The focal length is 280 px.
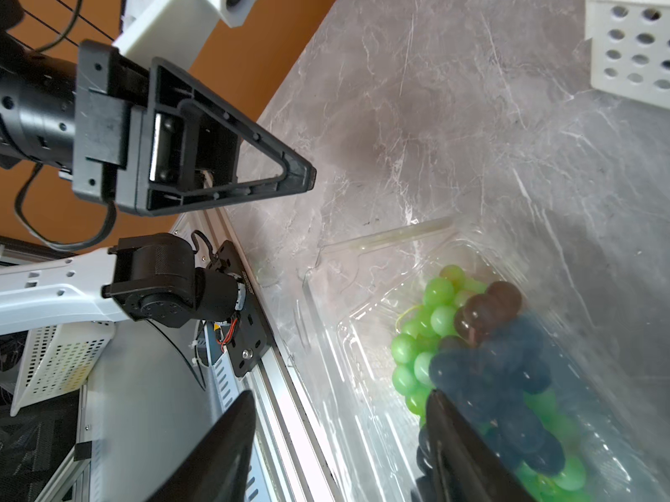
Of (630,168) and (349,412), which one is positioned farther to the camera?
(349,412)

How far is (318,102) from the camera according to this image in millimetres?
435

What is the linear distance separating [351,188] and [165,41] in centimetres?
22.5

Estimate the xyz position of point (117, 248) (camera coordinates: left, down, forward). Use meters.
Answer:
(0.236, -0.003, 0.310)

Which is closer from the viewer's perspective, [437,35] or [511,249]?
[511,249]

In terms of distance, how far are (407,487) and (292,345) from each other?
0.546 ft

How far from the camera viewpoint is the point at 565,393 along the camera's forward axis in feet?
0.59

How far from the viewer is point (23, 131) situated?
0.14 meters

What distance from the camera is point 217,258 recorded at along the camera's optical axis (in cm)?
46.2

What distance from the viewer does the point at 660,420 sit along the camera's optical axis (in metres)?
0.15

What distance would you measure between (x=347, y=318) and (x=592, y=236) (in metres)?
0.21

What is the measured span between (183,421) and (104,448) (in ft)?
0.89

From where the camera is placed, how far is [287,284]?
0.36 m

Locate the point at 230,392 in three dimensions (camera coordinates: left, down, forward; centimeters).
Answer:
(13.6, 17.0, 37.1)

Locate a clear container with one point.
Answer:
(382,236)

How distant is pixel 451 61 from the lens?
30.3cm

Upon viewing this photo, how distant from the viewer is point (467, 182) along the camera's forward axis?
257mm

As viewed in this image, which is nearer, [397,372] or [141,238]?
[397,372]
